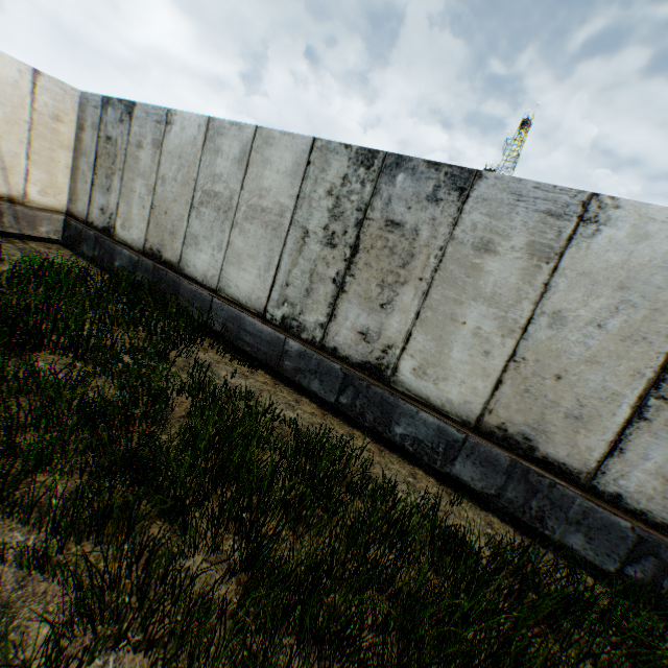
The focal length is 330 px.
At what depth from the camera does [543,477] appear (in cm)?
384

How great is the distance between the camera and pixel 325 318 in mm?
5156

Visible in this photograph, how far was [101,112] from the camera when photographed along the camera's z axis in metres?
7.69

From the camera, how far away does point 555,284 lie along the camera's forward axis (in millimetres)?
3682

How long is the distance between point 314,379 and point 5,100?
29.5 feet

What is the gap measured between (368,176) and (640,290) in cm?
338

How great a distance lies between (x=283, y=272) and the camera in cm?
548

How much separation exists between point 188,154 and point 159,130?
1079 mm

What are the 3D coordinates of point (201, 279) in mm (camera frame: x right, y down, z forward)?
(-2546, -1057, 6441)

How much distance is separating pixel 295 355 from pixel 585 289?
153 inches

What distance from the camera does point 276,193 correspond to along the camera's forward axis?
17.9 feet

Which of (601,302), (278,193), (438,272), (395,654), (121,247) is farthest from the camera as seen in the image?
(121,247)

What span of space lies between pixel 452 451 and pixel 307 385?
2.32m

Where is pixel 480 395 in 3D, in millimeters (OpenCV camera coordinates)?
(1816, 756, 4137)

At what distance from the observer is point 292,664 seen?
2.07m

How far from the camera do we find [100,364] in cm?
429

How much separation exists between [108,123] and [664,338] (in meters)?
10.6

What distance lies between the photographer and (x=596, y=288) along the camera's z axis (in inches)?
138

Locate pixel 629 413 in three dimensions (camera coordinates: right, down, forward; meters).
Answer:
(3.06, 0.82, 3.45)

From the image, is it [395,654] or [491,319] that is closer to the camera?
[395,654]

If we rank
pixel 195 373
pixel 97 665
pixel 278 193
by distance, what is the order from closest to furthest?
pixel 97 665 < pixel 195 373 < pixel 278 193

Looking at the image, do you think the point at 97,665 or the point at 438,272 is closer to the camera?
the point at 97,665

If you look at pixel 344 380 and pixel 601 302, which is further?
pixel 344 380
